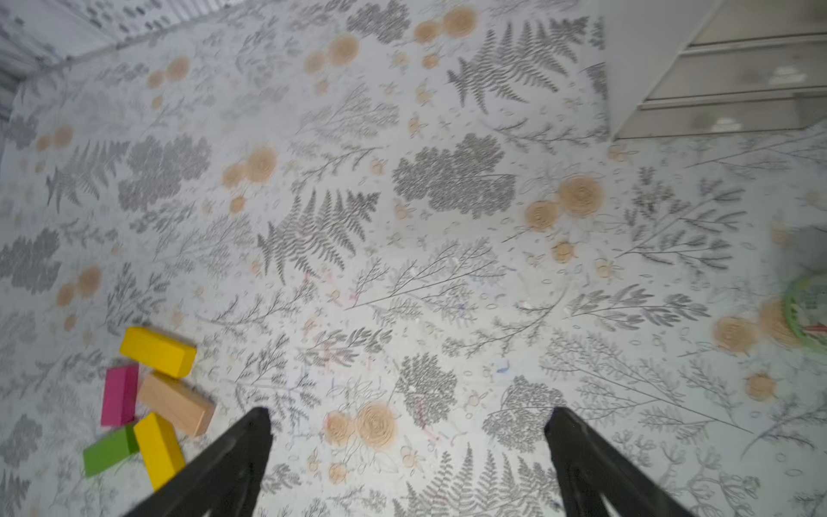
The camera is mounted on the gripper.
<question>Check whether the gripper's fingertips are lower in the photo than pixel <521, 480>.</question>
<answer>No</answer>
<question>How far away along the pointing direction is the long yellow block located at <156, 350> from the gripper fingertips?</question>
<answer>Approx. 18.9 centimeters</answer>
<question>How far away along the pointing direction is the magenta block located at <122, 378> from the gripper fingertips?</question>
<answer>Approx. 17.8 centimeters</answer>
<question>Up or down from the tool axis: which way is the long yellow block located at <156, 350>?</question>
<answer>Down</answer>
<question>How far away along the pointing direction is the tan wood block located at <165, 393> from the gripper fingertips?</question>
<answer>Approx. 16.0 centimeters</answer>
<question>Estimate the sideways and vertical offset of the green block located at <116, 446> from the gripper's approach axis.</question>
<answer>Left 33.0 centimeters; down 23.2 centimeters</answer>
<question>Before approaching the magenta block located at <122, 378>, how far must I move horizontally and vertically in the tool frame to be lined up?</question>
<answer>Left 33.8 centimeters; down 18.0 centimeters</answer>
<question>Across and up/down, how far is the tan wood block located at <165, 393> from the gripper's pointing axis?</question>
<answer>Left 27.4 centimeters; down 18.2 centimeters</answer>
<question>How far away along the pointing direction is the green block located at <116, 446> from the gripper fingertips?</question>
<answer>Approx. 13.7 centimeters</answer>
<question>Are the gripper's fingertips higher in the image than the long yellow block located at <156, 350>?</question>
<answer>No</answer>
